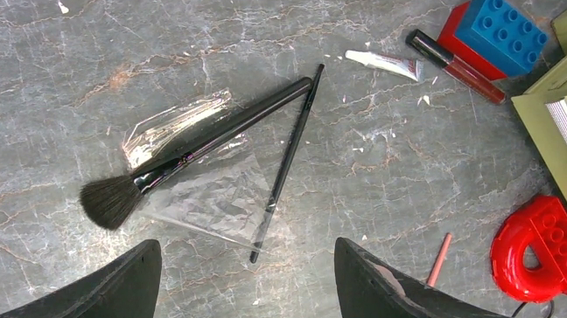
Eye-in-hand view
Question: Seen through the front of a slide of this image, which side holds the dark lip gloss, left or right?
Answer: right

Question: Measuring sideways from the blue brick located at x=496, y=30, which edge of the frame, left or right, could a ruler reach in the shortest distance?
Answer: right

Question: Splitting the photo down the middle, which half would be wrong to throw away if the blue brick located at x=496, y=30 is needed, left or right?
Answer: right

